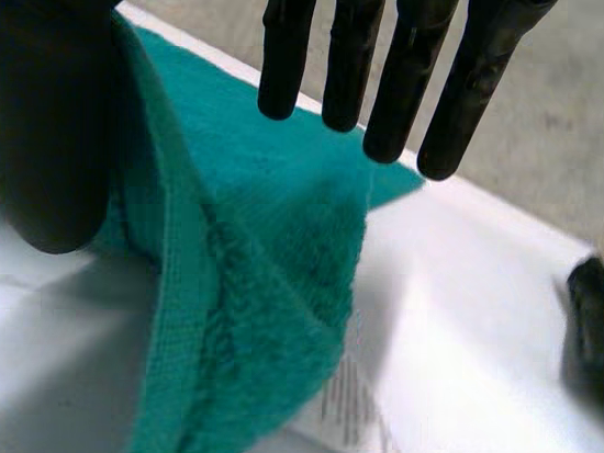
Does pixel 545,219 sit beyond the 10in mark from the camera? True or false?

true

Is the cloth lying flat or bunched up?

Bunched up and folded

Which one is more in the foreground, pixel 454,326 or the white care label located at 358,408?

The white care label located at 358,408.

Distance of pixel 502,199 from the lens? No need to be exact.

I'd estimate 22in.

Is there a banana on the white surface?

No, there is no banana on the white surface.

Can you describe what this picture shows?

A teal terry cloth with a white label hangs in folds over a white surface, with black robotic fingers around it and a grey-beige speckled area behind.

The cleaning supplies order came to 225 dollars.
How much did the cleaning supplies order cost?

The cleaning supplies order cost 225 dollars.

